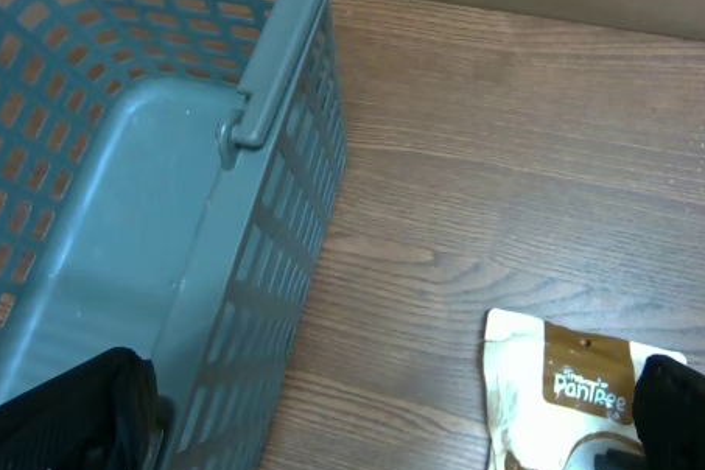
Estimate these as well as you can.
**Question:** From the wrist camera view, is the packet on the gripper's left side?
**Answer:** No

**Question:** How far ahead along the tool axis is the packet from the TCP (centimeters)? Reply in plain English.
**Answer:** Measured along the approach axis, the fingertips are short of the packet by 20.5 cm.

